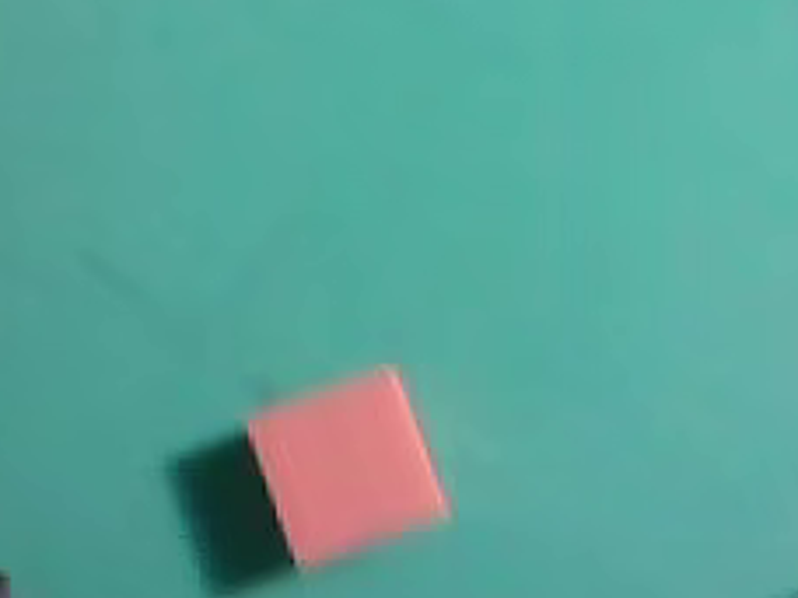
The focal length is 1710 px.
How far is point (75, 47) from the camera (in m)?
0.356
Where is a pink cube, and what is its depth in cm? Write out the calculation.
Position in the image: (348, 463)
Opposite edges: (269, 495), (420, 440)
Size in pixels = sqrt((420 - 269)^2 + (495 - 440)^2) = 161 px
Physical size ≈ 3.0 cm
Depth = focal length * physical size / size in pixels = 1710 * 3.0 / 161 = 31.9 cm
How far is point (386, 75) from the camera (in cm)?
36.2
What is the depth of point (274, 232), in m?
0.354
